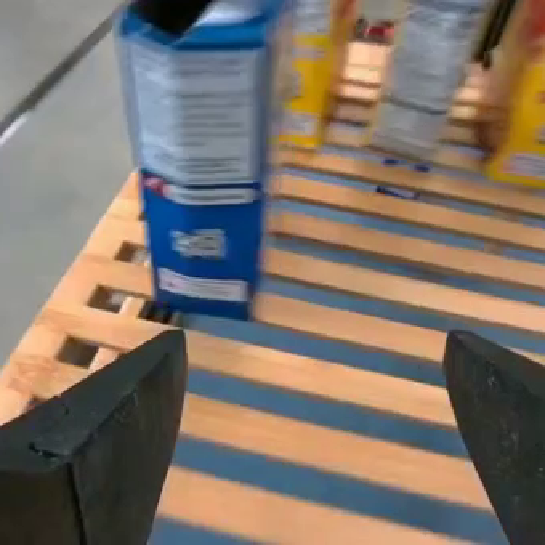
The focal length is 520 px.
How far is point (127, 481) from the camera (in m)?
0.075
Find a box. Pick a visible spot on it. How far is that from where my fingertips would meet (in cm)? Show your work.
Where the fingertips would meet: at (318, 352), depth ≈ 11.0 cm
Box: at (199, 37), depth ≈ 12.2 cm
Ahead = object depth - fingertip depth = 12.2 - 11.0 = 1.2 cm
Right of the fingertips ≈ -2.7 cm
Down from the fingertips ≈ -7.2 cm
Distance = sqrt(ahead^2 + right^2 + down^2) = sqrt(1.2^2 + (-2.7)^2 + (-7.2)^2) = 7.8 cm
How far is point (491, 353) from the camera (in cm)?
9.1
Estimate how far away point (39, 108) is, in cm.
197.8
